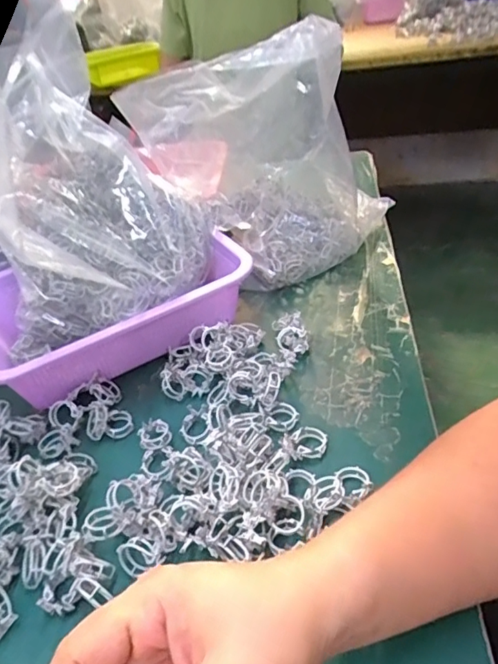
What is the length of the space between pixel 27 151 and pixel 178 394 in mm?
265

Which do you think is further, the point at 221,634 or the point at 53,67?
the point at 53,67

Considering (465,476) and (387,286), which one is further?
(387,286)

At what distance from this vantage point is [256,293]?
0.557m

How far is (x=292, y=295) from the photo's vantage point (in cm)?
55.0

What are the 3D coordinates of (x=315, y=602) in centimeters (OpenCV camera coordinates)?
(2.7, 11.1, 20.7)

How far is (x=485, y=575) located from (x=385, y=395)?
0.179m

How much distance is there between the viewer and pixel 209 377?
43.9cm

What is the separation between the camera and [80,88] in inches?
16.22

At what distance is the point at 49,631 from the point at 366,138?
6.504 feet

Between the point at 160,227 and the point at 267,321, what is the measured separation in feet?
0.472

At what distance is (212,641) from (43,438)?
0.294 metres

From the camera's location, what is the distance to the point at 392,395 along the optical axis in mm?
419

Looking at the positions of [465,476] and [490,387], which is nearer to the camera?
[465,476]

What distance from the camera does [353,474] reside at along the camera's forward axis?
360 millimetres

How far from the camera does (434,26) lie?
3.460 feet

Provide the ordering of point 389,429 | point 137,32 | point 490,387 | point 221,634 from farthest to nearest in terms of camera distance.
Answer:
point 137,32
point 490,387
point 389,429
point 221,634

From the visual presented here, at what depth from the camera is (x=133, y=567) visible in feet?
1.079

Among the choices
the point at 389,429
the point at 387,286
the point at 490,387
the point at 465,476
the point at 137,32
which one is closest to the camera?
the point at 465,476

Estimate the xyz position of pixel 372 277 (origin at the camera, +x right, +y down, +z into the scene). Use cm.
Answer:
(13.5, -5.9, 54.9)

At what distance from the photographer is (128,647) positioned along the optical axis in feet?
0.610

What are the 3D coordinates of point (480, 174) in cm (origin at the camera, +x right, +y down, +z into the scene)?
(108.5, -73.7, 237.0)

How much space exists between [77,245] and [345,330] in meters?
0.266
